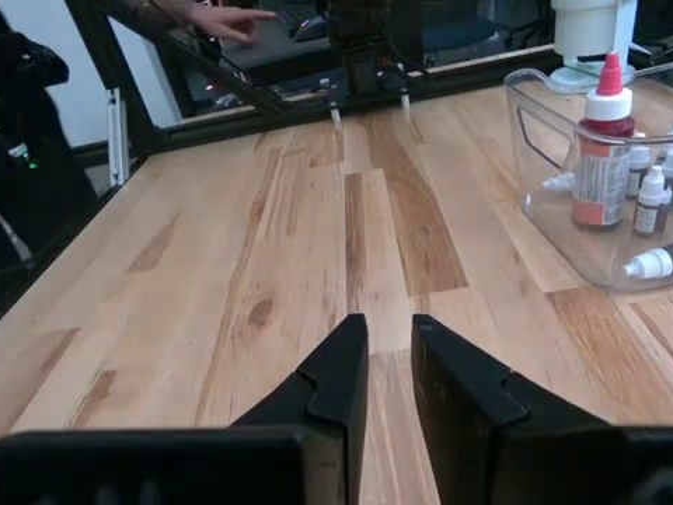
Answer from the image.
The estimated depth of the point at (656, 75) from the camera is 57.5 centimeters.
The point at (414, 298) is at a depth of 31.9 centimeters.
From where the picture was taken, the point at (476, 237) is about 36.5 centimeters away.
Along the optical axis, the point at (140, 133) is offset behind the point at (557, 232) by 40.2 centimeters.
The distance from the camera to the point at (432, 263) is 34.9 centimeters.
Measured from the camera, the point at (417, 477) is 21.3 centimeters away.
